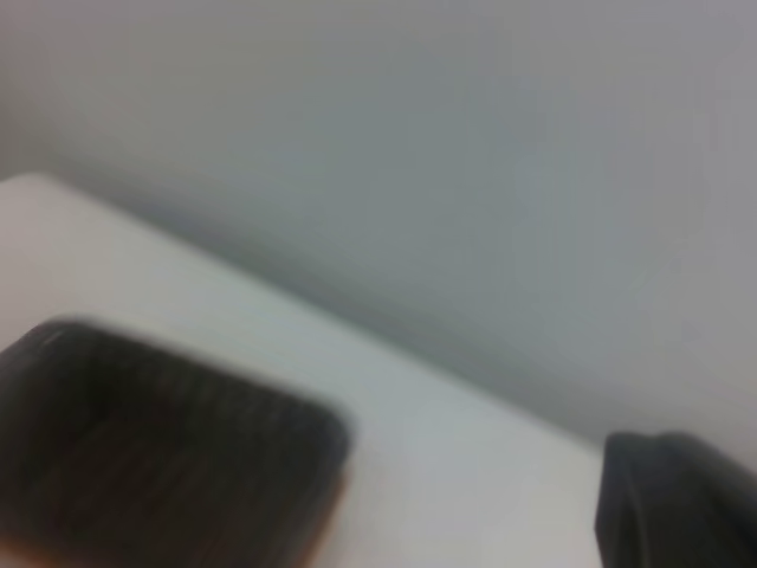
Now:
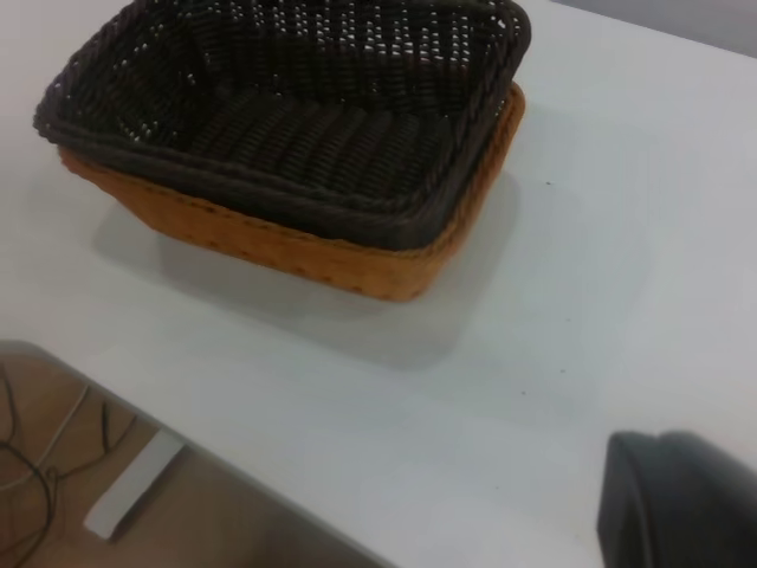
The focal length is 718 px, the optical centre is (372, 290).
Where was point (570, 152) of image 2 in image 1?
[383, 506]
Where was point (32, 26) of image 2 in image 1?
out of view
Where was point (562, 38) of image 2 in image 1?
[390, 388]
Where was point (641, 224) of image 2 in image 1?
out of view
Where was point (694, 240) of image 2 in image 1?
out of view
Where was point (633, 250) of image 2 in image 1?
out of view
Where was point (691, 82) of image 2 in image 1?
[487, 448]
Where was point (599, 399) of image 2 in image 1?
out of view
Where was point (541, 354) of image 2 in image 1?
out of view
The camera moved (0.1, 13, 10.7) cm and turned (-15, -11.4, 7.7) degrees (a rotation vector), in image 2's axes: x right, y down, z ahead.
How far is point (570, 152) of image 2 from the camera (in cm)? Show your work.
In image 1: (383, 506)
Lens distortion: small
Without the rotation = (383, 506) rotated by (15, 11.4, -7.7) degrees = (541, 302)
Disparity in y = 302 - 152 = 150 px
Pixels from centre = 302 - 290 = 12 px
Depth = (focal length · move down - pixels from centre · move ahead) / disparity = (718 · 13 - 12 · 10.7) / 150 = (9334 - 128.4) / 150 = 9205.6 / 150 = 61.4 cm
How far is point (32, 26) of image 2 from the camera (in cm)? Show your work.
In image 1: out of view, so can't triangulate
Depth ≈ 76.4 cm
